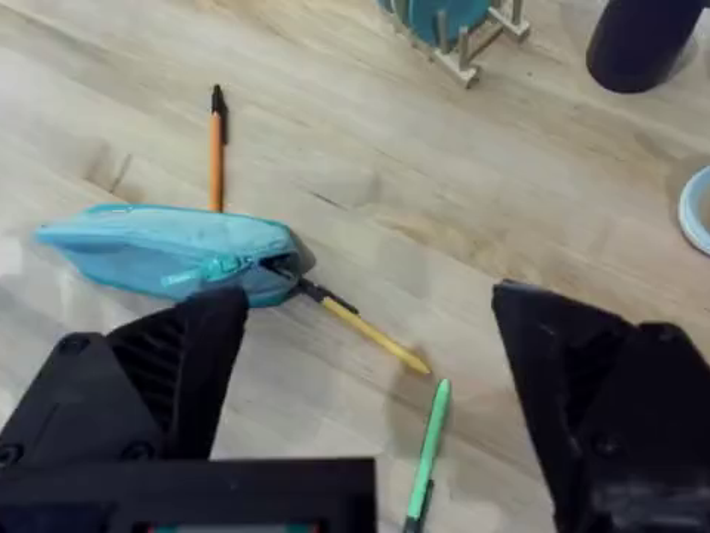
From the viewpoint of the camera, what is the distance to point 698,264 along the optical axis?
1.465 ft

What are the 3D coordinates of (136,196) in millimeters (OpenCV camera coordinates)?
(-224, -72, 559)

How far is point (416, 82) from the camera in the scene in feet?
1.733

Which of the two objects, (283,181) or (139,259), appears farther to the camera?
(283,181)

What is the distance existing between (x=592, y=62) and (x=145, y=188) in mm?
450

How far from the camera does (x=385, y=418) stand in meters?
0.469

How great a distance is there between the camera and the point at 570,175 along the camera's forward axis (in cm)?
48.2

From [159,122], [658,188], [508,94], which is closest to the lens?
[658,188]

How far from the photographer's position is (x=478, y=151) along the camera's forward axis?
0.502 m

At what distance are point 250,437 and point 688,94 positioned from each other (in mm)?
499

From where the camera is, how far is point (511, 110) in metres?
0.504

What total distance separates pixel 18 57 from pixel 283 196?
374 mm

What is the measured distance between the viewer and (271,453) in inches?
18.93

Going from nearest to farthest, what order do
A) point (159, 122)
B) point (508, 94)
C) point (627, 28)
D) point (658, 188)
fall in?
point (627, 28), point (658, 188), point (508, 94), point (159, 122)

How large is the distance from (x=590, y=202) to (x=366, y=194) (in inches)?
7.98

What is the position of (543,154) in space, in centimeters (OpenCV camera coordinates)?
(17.3, -10.3, 49.0)

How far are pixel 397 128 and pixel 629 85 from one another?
0.693 feet

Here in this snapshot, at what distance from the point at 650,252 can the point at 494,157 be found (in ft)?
0.515

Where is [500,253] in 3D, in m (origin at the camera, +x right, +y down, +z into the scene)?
(0.130, -0.011, 0.479)

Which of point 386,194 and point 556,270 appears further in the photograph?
point 386,194

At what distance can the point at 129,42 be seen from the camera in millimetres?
602

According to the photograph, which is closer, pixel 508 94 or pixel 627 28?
pixel 627 28

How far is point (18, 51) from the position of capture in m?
0.628
